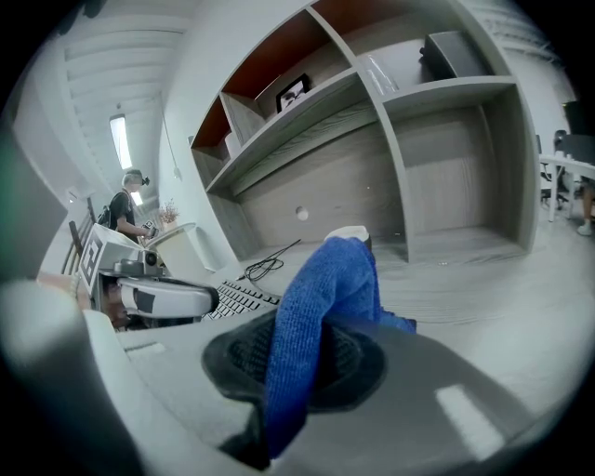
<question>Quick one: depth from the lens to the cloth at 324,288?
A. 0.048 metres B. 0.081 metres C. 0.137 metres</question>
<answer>B. 0.081 metres</answer>
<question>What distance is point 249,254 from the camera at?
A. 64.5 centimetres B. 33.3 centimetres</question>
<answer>A. 64.5 centimetres</answer>
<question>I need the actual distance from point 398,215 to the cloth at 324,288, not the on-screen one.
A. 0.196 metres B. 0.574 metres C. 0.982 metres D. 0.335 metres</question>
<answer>D. 0.335 metres</answer>
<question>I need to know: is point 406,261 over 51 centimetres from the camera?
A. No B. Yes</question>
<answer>A. No</answer>
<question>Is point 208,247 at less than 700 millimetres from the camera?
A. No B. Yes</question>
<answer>A. No</answer>
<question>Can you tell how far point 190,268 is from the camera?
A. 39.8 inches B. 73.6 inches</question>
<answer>A. 39.8 inches</answer>
